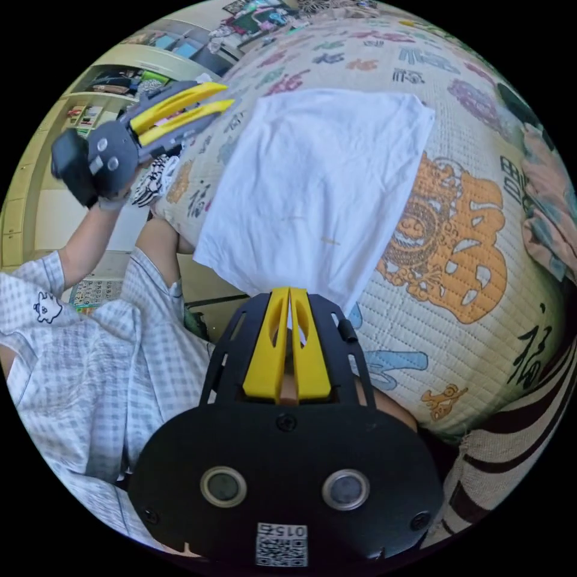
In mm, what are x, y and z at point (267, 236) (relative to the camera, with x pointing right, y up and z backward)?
(-32, 81, -232)

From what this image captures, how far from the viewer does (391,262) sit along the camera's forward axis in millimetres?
161

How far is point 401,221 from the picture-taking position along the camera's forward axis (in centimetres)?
15.1

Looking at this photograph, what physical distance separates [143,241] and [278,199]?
0.548 meters

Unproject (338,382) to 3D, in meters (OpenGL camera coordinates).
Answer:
(0.019, -0.036, -0.061)

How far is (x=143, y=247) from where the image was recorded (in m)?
0.438

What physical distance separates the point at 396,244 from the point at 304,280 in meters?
0.116

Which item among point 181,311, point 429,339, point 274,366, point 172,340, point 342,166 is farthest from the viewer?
point 181,311

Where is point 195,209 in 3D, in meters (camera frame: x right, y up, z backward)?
(-0.252, 0.222, -0.378)

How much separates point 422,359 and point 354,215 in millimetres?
175

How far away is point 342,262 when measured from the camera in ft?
0.591

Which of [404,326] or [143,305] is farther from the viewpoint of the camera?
[143,305]

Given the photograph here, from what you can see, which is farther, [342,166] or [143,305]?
[143,305]

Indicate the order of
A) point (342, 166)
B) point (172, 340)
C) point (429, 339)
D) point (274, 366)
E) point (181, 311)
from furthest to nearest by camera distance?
point (181, 311)
point (172, 340)
point (342, 166)
point (429, 339)
point (274, 366)

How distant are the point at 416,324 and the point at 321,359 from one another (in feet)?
0.461

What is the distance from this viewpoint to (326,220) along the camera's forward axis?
0.618 ft

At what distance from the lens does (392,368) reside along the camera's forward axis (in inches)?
6.21

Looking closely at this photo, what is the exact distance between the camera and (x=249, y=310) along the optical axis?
0.316ft

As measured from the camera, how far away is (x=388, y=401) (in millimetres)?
165

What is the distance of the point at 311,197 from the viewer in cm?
19.2

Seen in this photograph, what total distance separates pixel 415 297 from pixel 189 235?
515mm

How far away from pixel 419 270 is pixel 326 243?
0.355 ft
